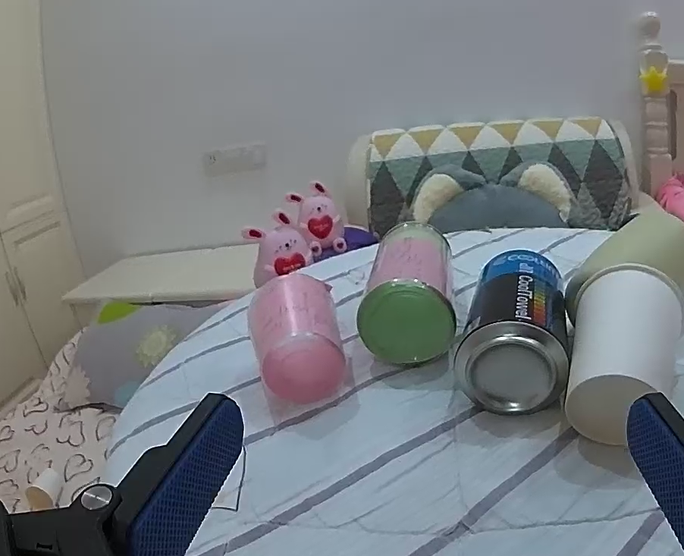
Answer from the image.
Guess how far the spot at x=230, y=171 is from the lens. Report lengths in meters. Relative to the camera, the spot at x=230, y=171 sits at a depth of 1.505 m.
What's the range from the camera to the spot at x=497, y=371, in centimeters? Measured from the camera, the spot at x=497, y=371 is 23.7 cm away.
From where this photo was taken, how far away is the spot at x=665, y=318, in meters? From where the picture was taken, the spot at x=665, y=318 is about 0.206 m away.
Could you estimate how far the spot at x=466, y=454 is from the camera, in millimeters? Looking through the camera, the spot at x=466, y=454 is about 224 mm away.
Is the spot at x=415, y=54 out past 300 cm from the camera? no
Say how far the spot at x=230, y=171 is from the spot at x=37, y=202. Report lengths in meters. Between the spot at x=230, y=171 and the spot at x=37, y=202, the distance is 0.943 m.
